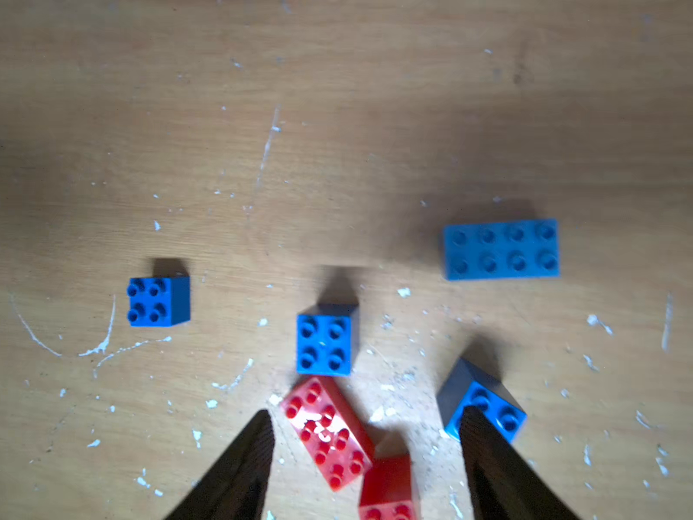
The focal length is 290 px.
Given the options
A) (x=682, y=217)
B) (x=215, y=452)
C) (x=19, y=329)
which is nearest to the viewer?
(x=682, y=217)

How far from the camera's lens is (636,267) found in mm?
169

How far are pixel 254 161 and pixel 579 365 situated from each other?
9.83 inches

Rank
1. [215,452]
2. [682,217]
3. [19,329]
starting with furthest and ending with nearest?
[19,329], [215,452], [682,217]

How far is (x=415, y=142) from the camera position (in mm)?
192

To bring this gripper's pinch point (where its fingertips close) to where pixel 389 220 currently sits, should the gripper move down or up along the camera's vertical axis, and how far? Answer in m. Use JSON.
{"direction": "up", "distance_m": 0.075}

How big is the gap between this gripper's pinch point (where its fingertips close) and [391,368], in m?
0.106

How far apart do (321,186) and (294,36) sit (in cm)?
10.1

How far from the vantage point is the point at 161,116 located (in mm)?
224

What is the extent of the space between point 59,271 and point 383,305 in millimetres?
257

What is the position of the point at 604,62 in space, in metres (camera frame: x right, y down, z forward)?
(0.159, -0.114, 0.171)

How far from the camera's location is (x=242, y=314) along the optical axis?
0.215 m

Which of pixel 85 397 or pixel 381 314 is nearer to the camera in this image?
pixel 381 314

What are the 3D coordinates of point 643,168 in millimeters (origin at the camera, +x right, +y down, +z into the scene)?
(181, -52, 168)

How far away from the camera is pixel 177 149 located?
222mm

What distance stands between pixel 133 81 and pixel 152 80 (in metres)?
0.016

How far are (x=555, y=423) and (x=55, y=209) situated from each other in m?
0.391

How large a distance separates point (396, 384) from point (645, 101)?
0.740ft

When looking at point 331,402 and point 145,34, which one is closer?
point 331,402

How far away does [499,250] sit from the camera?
6.53 inches

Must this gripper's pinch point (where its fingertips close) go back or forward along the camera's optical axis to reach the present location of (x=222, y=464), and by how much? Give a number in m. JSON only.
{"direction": "back", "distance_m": 0.022}

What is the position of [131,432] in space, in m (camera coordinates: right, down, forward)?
(-0.164, 0.123, 0.232)

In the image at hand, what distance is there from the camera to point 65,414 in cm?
24.2

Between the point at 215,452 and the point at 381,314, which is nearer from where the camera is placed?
the point at 381,314

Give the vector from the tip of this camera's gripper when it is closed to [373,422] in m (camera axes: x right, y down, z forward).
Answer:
(0.014, 0.054, 0.105)

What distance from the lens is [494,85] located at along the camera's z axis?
183mm

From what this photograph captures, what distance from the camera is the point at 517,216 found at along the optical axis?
181 millimetres
